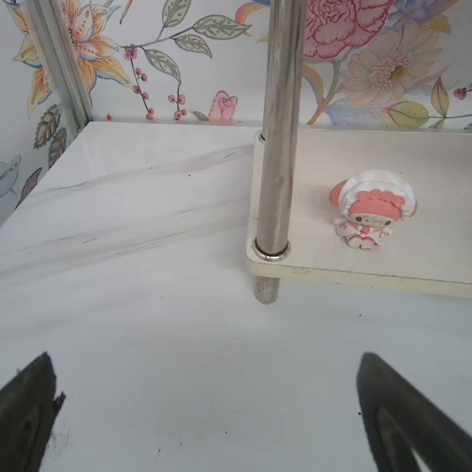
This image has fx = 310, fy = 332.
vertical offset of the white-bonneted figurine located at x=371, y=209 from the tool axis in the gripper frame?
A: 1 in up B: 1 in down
B
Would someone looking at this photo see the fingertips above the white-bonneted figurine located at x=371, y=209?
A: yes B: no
B
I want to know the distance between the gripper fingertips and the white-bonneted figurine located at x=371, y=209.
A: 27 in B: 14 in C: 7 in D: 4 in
C
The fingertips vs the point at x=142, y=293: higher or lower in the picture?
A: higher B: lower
B
